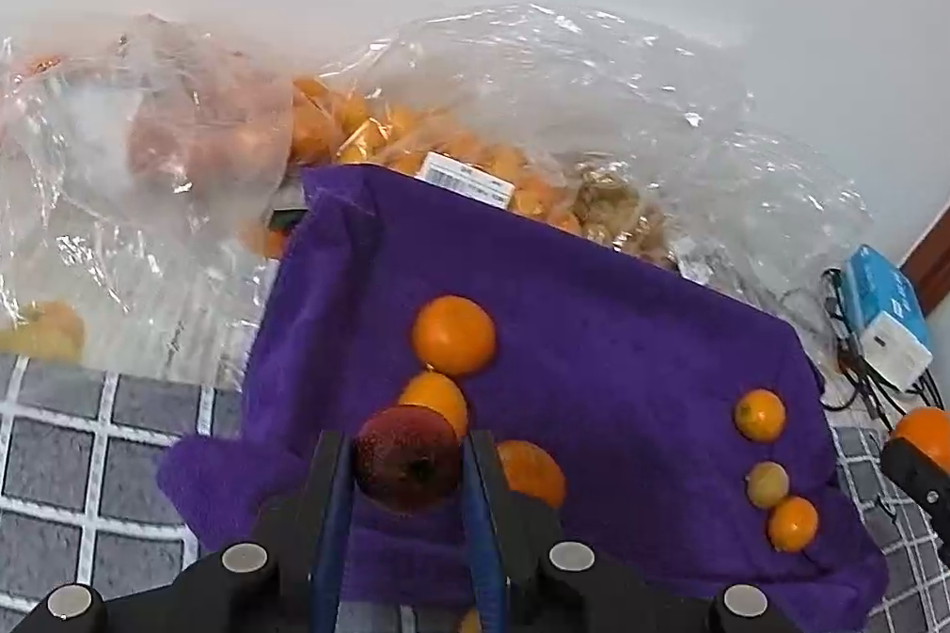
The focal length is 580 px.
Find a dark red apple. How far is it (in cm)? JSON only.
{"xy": [405, 451], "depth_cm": 10.7}
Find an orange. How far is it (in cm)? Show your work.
Location: (452, 328)
Opposite edges: (414, 322), (495, 349)
Apparent size = √((495 − 414)² + (349 − 322)²) = 85 px
True size ≈ 4.1 cm
Depth = focal length × true size / apparent size = 580 × 4.1 / 85 = 28.0 cm
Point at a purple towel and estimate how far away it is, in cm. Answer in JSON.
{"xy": [625, 367], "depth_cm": 32.4}
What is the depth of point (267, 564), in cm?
7.3
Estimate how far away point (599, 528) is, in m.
0.248
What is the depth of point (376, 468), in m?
0.108
